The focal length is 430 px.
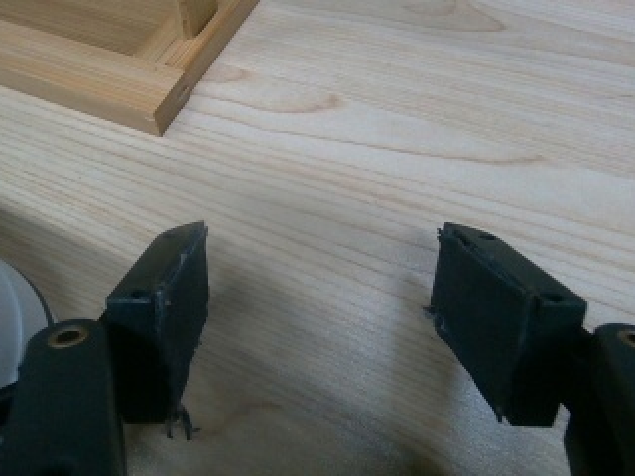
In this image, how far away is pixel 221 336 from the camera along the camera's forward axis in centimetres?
10.3

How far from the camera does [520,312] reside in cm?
6.8

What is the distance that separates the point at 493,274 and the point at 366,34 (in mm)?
122

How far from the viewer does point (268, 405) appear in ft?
0.317

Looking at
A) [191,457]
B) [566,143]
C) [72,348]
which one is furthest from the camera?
[566,143]

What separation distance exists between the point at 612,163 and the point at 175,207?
132mm

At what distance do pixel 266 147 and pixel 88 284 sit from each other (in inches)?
2.56

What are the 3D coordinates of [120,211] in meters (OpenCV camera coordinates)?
(-0.056, -0.008, 0.118)

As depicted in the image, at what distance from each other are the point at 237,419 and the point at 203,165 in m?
0.073

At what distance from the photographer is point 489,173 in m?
0.134

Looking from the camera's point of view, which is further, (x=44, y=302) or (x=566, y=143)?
(x=566, y=143)

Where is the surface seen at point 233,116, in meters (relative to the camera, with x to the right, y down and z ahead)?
(-0.028, -0.040, 0.139)

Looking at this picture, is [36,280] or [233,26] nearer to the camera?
[36,280]

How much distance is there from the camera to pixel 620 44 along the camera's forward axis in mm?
169

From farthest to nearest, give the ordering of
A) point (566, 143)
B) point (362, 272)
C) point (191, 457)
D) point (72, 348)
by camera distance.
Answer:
point (566, 143), point (362, 272), point (191, 457), point (72, 348)

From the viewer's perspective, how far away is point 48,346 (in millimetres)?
58

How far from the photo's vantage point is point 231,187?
0.410 feet

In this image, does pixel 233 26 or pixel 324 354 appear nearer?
pixel 324 354

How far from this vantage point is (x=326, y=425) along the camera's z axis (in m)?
0.095

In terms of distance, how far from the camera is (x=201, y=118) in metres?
0.138

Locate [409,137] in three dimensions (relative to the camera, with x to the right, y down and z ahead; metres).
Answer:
(0.029, -0.032, 0.139)

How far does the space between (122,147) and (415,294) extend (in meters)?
0.097

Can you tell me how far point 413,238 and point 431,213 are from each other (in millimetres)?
10
